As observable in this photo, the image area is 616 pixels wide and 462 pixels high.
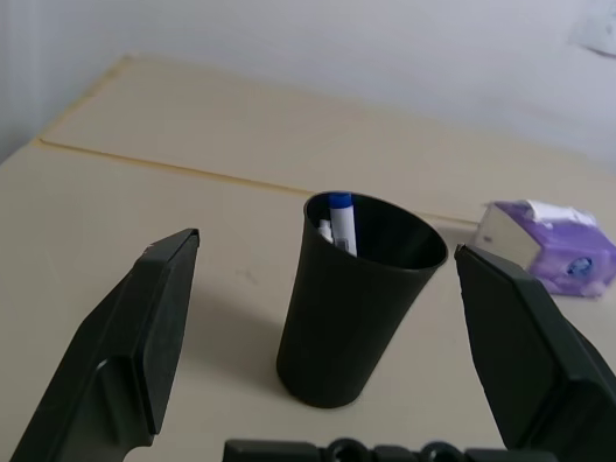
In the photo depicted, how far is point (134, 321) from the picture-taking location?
86 millimetres

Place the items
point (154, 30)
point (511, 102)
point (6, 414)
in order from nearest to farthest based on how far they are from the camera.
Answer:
1. point (6, 414)
2. point (154, 30)
3. point (511, 102)

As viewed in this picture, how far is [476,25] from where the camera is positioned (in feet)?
3.645

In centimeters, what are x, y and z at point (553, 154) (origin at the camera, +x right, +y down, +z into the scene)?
(58.0, -18.1, 110.9)

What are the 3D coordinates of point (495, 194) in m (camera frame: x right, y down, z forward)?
(0.292, -0.058, 0.732)

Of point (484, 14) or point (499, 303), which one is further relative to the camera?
point (484, 14)

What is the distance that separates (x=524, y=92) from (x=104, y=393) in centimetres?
135.6

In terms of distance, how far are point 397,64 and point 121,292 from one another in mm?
1136

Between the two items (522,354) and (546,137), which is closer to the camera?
(522,354)

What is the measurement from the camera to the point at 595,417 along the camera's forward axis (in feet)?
0.253

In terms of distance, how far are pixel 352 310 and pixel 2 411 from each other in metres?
0.187

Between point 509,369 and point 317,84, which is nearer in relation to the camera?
point 509,369

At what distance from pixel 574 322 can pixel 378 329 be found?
0.317m

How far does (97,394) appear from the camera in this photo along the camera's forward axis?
75 mm

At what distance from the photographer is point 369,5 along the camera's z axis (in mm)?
1041

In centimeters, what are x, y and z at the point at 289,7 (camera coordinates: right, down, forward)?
(-4.1, -49.6, 101.5)

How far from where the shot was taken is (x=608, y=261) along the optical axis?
490mm

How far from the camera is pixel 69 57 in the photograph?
1.007 m

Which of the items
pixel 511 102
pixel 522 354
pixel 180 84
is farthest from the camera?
pixel 511 102

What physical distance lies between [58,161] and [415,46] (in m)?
0.905

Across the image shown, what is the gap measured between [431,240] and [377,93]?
3.113ft

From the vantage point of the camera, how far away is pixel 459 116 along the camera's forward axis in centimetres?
122.2

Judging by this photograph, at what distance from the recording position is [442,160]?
81.7 centimetres
